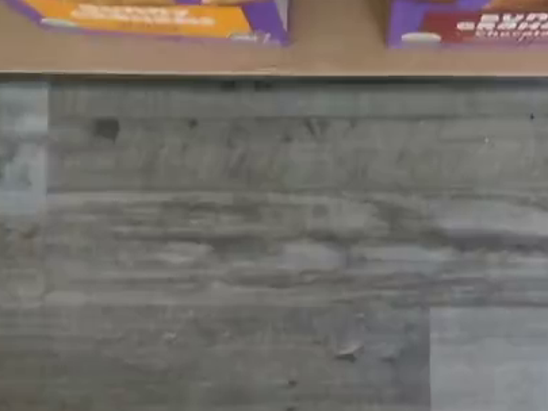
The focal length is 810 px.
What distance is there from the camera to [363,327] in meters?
0.522

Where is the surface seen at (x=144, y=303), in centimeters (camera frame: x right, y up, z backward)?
(-8.4, -6.3, -53.6)

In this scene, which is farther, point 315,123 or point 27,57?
point 315,123

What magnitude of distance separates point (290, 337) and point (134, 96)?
0.612 ft

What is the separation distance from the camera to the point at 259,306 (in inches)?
20.81

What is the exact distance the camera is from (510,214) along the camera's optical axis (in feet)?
1.691

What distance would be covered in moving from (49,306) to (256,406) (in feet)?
0.488

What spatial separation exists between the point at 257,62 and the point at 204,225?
0.397ft

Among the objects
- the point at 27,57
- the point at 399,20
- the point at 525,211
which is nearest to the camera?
the point at 399,20

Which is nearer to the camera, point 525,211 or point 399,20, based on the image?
point 399,20

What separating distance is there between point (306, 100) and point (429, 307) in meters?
0.156

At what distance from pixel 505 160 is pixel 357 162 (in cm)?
9.5

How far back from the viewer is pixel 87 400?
0.538 meters

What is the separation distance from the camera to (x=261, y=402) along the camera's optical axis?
20.73 inches

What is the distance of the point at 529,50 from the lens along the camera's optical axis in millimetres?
450

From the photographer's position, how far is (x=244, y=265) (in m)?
0.530

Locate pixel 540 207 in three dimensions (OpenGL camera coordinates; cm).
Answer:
(17.1, -0.1, -51.4)

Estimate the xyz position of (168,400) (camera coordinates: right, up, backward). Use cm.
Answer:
(-6.8, -12.6, -53.3)

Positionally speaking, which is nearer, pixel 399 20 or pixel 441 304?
pixel 399 20

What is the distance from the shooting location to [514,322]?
513 mm

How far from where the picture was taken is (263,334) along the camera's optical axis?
1.732 feet

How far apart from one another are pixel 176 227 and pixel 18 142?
0.117 meters

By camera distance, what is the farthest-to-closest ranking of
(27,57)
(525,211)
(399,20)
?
(525,211)
(27,57)
(399,20)
